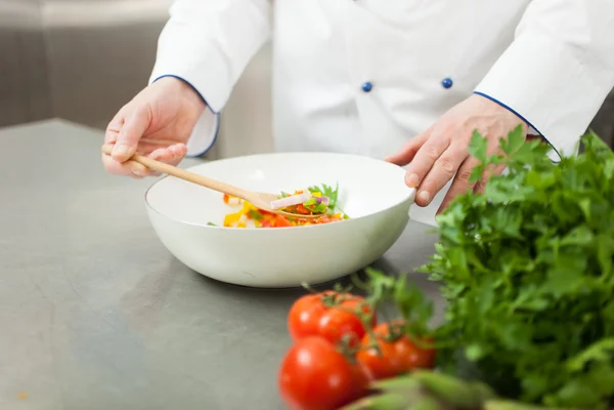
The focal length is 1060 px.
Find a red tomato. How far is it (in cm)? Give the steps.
Pixel: (327, 317)
Edges: (288, 318), (376, 316)
Size in pixels = sqrt((376 - 288)^2 + (318 - 316)^2) = 88 px
True size ≈ 7.2 cm
Depth = focal length * true size / size in pixels = 1060 * 7.2 / 88 = 86.7 cm
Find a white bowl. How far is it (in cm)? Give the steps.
Pixel: (282, 245)
Edges: (154, 227), (407, 210)
Size in pixels = sqrt((407 - 154)^2 + (227 - 210)^2) = 254 px
True size ≈ 25.0 cm
Depth = focal length * true size / size in pixels = 1060 * 25.0 / 254 = 104.3 cm
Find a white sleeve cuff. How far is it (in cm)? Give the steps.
Pixel: (201, 127)
Edges: (182, 78), (208, 151)
Size in pixels = sqrt((208 - 182)^2 + (151 - 78)^2) = 77 px
True size ≈ 10.7 cm
Depth = focal length * true size / size in pixels = 1060 * 10.7 / 77 = 147.3 cm
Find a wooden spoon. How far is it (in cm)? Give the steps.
Pixel: (215, 186)
Edges: (102, 147), (315, 218)
Size in pixels = sqrt((315 - 102)^2 + (218 - 147)^2) = 225 px
True size ≈ 24.3 cm
Depth = focal length * true size / size in pixels = 1060 * 24.3 / 225 = 114.5 cm
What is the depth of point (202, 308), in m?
1.028
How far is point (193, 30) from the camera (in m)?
1.404
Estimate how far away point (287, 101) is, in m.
1.495
